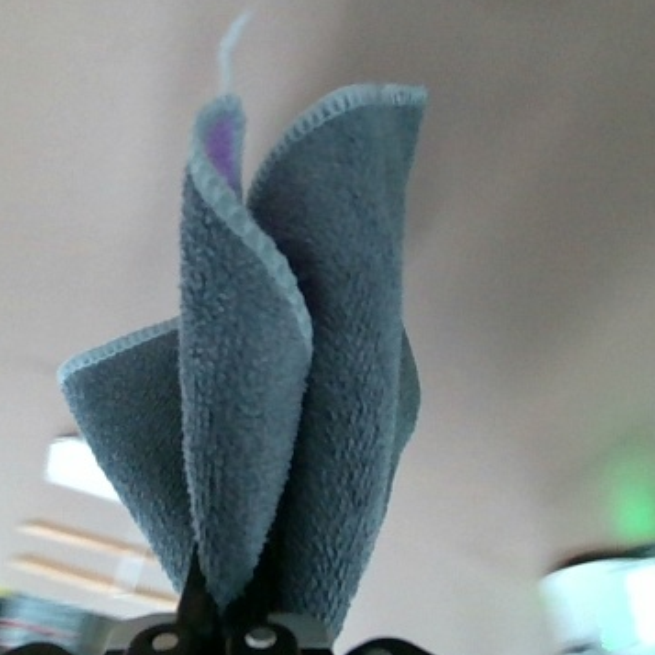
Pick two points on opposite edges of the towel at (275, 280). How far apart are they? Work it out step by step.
Actual size ~ 11.3 cm
Edge pixels: (176, 584), (338, 90)
Size in the image = sqrt((338 - 176)**2 + (584 - 90)**2) = 520 px
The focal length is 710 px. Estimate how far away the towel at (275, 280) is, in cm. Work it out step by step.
Distance = focal length * actual size / size in the image = 710 * 11.3 / 520 = 15.4 cm
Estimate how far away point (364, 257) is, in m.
0.15
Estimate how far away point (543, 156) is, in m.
0.43
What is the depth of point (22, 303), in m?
0.62
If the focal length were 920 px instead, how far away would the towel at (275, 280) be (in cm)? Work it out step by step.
Distance = focal length * actual size / size in the image = 920 * 11.3 / 520 = 20.0 cm
